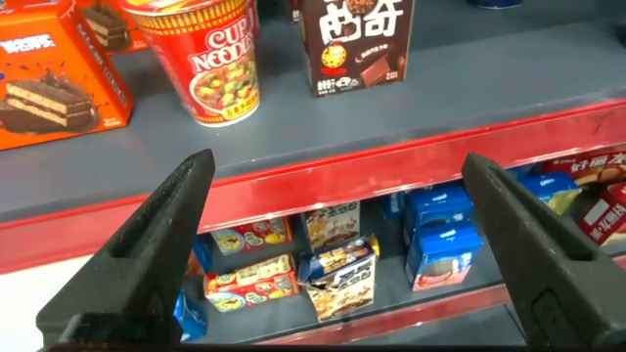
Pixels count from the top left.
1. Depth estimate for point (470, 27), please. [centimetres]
37.4
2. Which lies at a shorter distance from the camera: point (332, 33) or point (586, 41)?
point (332, 33)
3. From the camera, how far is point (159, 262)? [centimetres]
8.1
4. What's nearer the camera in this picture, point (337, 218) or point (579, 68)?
point (579, 68)
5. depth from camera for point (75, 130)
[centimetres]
28.2
